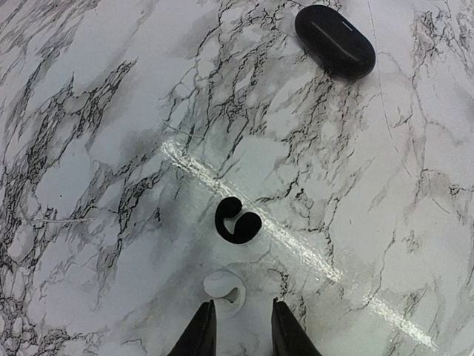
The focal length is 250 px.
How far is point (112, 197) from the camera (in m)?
0.143
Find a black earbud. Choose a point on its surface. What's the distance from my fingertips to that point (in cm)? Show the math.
Where the fingertips would meet: pixel (244, 313), depth ≈ 9.3 cm
Black earbud: pixel (247, 226), depth ≈ 13.3 cm
Ahead = object depth − fingertip depth = 13.3 − 9.3 = 4.0 cm
Right of the fingertips ≈ 0.2 cm
Down from the fingertips ≈ -3.0 cm
Straight-line distance = √(ahead² + right² + down²) = √(4.0² + 0.2² + (-3.0)²) = 5.0 cm
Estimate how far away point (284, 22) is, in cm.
16.5
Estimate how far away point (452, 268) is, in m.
0.137
